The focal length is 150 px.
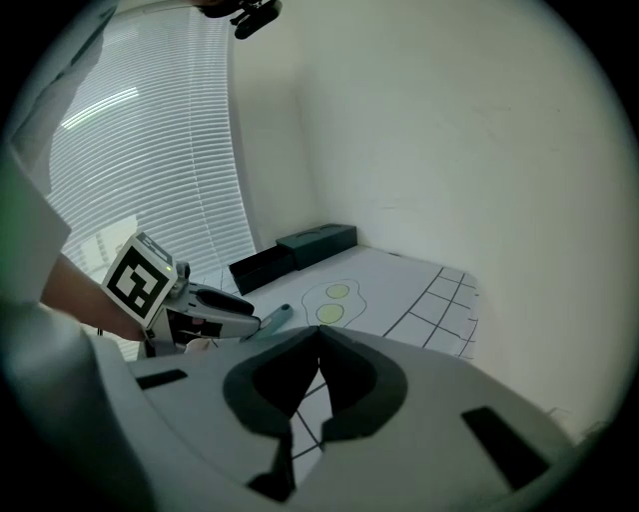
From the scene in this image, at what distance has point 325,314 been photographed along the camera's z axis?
245mm

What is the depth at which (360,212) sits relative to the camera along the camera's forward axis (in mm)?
458

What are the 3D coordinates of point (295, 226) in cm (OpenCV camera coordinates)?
(-10.7, -11.7, 62.8)

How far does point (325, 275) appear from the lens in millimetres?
363

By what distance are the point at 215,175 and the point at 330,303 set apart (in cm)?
58.0

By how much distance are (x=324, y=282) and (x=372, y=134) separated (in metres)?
0.400

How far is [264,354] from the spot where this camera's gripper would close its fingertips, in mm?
46

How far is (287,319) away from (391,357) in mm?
212

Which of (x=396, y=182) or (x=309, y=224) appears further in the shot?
(x=309, y=224)

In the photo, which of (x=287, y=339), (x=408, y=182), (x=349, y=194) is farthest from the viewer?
(x=349, y=194)

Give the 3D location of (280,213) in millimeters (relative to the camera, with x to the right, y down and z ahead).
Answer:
(-161, -163, 582)

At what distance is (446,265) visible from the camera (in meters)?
0.286

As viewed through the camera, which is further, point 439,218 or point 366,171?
point 366,171

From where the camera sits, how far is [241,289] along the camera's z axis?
1.067 feet

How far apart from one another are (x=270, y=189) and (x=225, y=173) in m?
0.182

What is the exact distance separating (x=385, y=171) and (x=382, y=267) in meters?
0.245

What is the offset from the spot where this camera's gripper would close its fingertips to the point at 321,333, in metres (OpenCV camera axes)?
(0.008, 0.000, -0.012)

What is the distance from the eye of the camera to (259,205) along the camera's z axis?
533mm

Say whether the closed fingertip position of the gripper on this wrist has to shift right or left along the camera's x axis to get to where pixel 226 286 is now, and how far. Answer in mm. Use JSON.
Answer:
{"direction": "left", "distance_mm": 258}

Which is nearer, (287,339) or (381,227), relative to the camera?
(287,339)

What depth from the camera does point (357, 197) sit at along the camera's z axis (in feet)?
1.470

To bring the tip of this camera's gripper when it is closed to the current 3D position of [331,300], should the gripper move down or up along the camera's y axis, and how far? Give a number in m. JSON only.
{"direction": "down", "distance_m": 0.034}

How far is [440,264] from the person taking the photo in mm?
298

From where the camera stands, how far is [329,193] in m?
0.545

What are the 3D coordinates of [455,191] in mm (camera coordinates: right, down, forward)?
(270, -125, 227)

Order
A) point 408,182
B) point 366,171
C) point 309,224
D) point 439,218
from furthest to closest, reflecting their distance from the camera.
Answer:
point 309,224 → point 366,171 → point 408,182 → point 439,218

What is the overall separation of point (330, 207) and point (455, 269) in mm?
449
